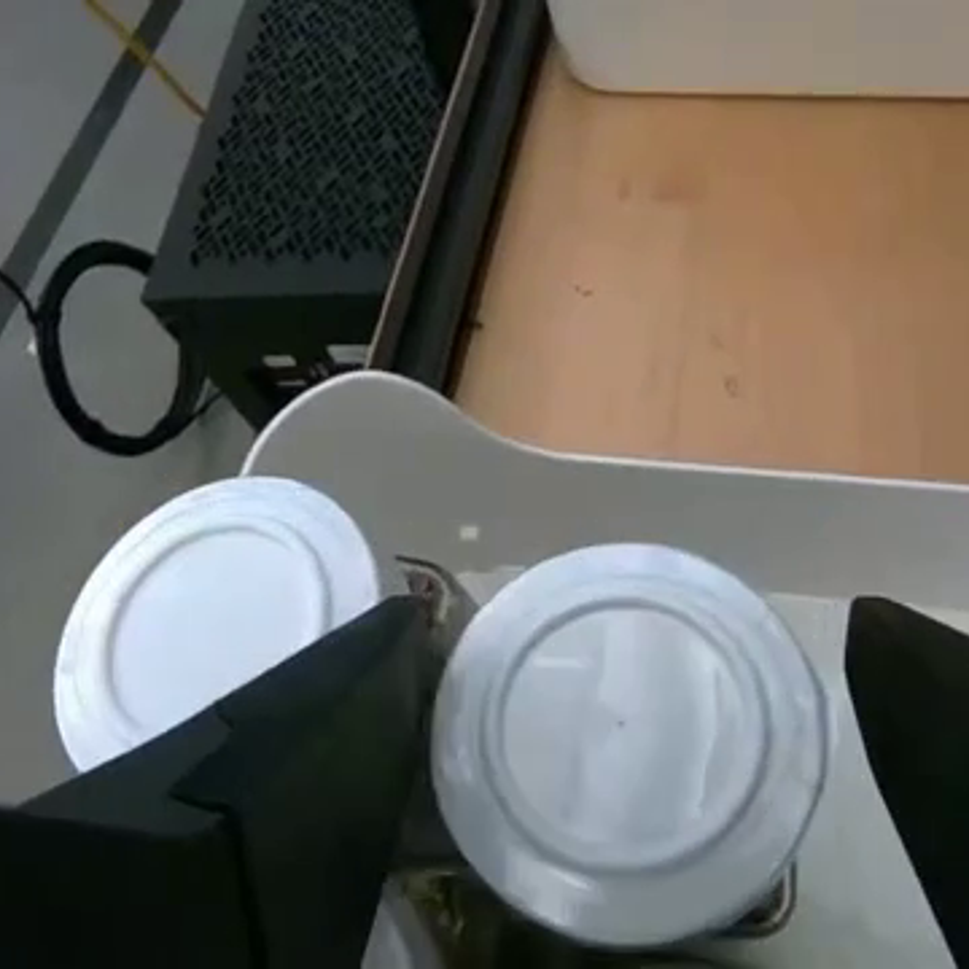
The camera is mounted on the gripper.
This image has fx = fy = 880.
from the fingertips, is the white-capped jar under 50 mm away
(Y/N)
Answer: Y.
